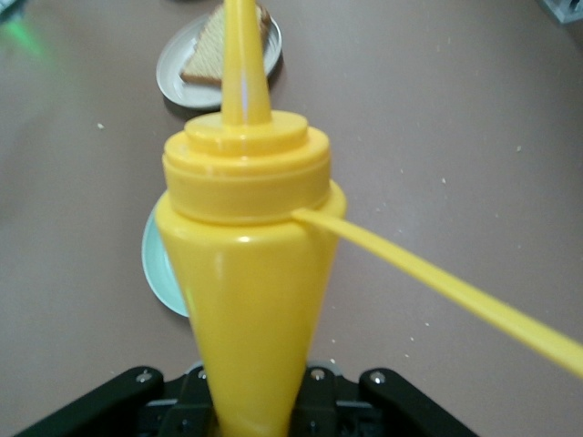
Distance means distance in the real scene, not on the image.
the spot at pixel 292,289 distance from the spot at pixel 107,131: 22.8 inches
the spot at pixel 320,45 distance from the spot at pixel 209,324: 20.7 inches
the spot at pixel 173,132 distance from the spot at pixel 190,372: 18.0 inches
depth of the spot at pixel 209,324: 3.0 inches
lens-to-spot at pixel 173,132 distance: 20.3 inches
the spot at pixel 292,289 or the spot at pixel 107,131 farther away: the spot at pixel 107,131
